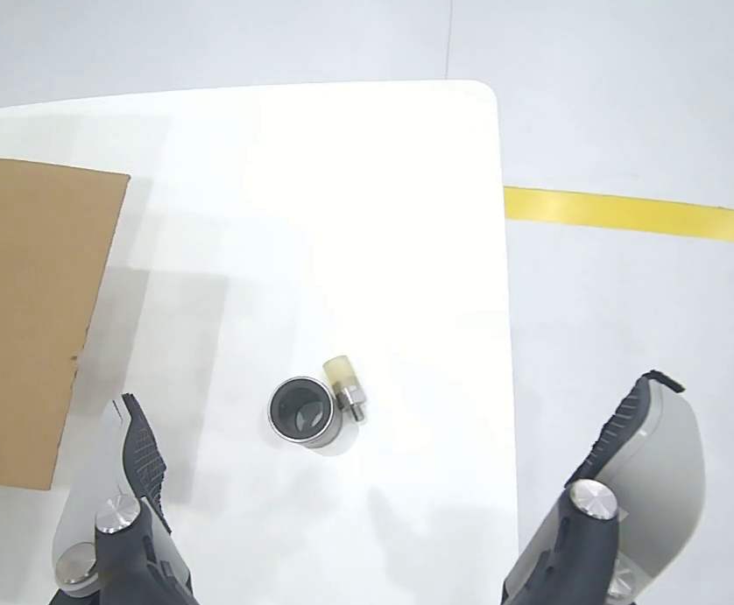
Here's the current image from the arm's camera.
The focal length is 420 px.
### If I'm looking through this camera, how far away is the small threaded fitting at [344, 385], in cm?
36.9 cm.

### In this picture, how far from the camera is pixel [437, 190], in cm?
46.2 cm.

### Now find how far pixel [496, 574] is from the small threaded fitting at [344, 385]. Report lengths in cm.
19.7 cm.

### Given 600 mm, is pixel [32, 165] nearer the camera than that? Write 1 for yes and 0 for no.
1

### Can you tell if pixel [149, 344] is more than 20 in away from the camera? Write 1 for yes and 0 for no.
0

